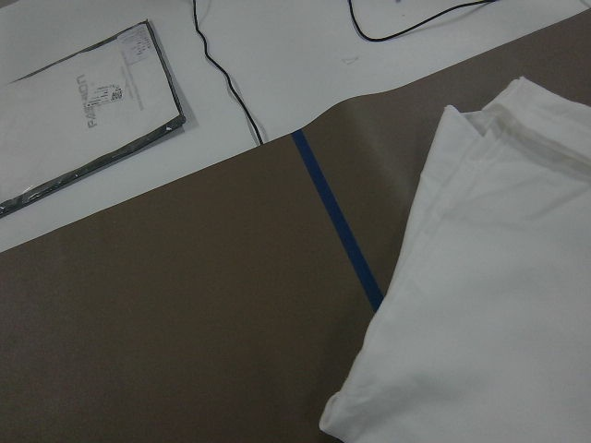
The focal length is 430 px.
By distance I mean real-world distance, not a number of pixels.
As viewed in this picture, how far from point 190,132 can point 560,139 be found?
0.42 metres

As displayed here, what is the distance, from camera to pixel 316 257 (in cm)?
32.2

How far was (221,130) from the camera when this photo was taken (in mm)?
554

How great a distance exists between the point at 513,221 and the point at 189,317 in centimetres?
24.4

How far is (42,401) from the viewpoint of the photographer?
31.2 cm

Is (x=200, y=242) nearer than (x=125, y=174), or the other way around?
(x=200, y=242)

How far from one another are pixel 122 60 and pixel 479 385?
0.65m

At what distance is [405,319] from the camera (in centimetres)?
28.6

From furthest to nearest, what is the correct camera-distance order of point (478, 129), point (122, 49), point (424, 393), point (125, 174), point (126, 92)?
point (122, 49) → point (126, 92) → point (125, 174) → point (478, 129) → point (424, 393)

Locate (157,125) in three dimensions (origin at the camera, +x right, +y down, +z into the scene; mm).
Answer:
(-185, -132, 574)

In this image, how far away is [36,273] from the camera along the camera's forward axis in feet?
1.21

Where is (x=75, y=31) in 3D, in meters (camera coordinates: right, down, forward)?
(-0.377, -0.328, 0.730)

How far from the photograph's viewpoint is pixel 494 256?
0.966ft

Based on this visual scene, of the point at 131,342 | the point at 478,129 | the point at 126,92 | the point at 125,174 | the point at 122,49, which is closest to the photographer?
the point at 131,342

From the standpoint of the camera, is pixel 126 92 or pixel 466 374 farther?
pixel 126 92

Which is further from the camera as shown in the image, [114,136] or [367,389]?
[114,136]

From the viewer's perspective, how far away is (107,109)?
2.004 feet

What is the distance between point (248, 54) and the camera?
61.4 cm

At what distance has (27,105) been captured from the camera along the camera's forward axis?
65.4 centimetres

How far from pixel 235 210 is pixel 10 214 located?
378 mm

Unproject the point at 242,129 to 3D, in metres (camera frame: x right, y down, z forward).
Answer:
(-0.068, -0.120, 0.547)

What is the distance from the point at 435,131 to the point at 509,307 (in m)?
0.15

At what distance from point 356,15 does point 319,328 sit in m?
0.49
